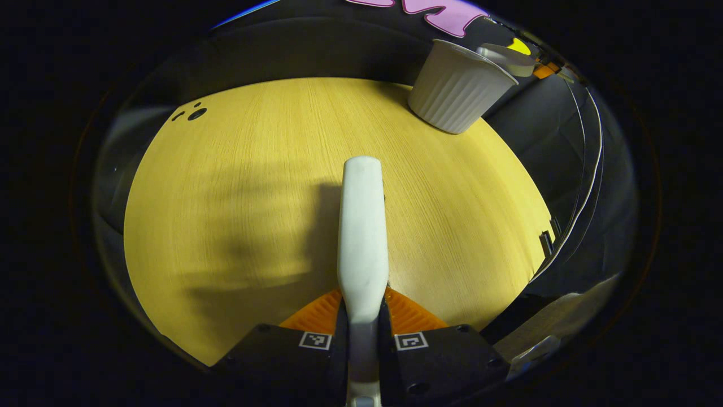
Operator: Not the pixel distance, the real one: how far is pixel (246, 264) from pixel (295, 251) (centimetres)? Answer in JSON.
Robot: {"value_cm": 6}
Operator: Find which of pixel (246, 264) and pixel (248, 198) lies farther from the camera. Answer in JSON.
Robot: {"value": "pixel (248, 198)"}
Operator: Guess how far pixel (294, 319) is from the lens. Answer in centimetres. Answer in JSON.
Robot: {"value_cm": 9}
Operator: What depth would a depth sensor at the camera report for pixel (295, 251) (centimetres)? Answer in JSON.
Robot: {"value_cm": 17}
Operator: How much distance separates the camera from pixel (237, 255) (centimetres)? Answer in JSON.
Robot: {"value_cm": 15}
